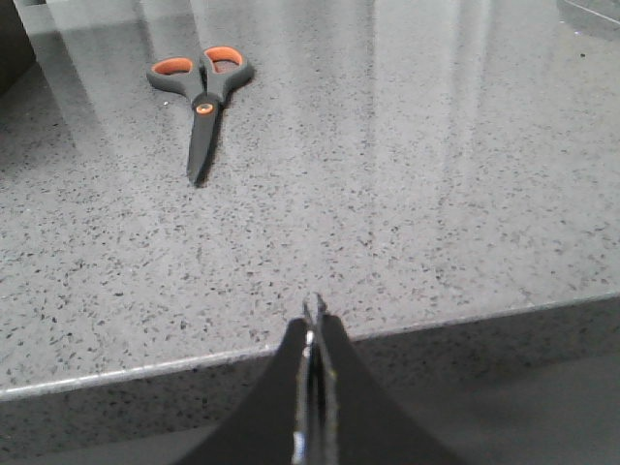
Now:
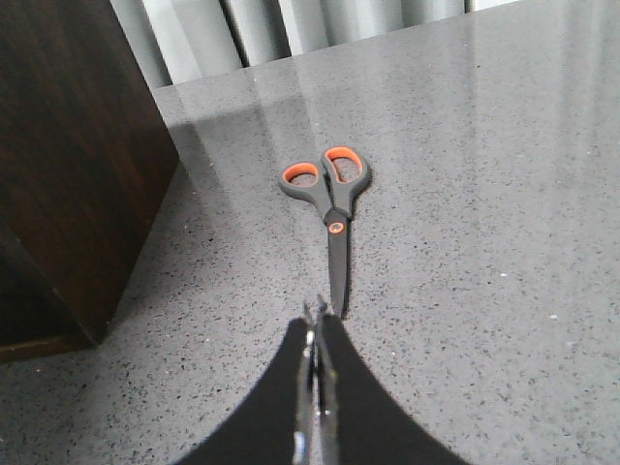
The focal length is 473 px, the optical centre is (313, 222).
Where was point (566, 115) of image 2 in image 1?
[452, 33]
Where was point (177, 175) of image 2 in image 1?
[30, 73]
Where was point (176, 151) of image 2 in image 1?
[32, 49]
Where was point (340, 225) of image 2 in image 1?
[209, 106]
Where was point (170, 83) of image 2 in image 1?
[42, 3]
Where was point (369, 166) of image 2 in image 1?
[252, 66]
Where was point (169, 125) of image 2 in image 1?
[30, 33]
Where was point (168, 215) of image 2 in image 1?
[8, 105]
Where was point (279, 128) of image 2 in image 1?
[159, 37]
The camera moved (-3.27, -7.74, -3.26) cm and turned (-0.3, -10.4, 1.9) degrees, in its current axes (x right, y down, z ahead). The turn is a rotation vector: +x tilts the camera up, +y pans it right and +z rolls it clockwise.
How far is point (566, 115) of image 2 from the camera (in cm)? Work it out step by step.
Same point in image 1: (452, 33)
Lens distortion: small
Without the rotation = (452, 33) rotated by (0.3, 10.4, -1.9) degrees = (545, 10)
Disparity in y = 10 - 115 = -105 px
Pixels from centre = 10 - 222 = -212 px
Depth = (focal length * move down - pixels from centre * move ahead) / disparity = (473 * (-7.74) - (-212) * (-3.26)) / (-105) = (-3661.02 - 691.12) / (-105) = -4352.14 / (-105) = 41.4 cm
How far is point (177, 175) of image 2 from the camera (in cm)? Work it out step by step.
Same point in image 1: (30, 73)
Lens distortion: small
Without the rotation = (30, 73) rotated by (0.3, 10.4, -1.9) degrees = (132, 90)
Disparity in y = 90 - 175 = -85 px
Pixels from centre = 90 - 222 = -132 px
Depth = (focal length * move down - pixels from centre * move ahead) / disparity = (473 * (-7.74) - (-132) * (-3.26)) / (-85) = (-3661.02 - 430.32) / (-85) = -4091.34 / (-85) = 48.1 cm
